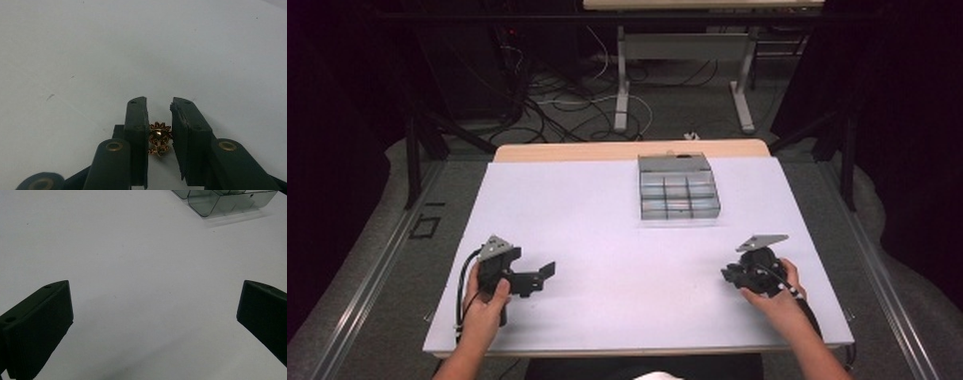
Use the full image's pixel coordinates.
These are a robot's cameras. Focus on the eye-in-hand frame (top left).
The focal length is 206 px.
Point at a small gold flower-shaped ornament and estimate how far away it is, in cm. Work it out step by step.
Position in the image: (159, 136)
Opposite edges: (159, 156), (161, 122)
Apparent size = √((161 − 159)² + (156 − 122)²) = 34 px
Physical size ≈ 1.6 cm
Distance from the camera = focal length × physical size / apparent size = 206 × 1.6 / 34 = 9.7 cm
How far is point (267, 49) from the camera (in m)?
0.138
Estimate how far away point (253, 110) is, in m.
0.123
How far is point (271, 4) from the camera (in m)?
0.152
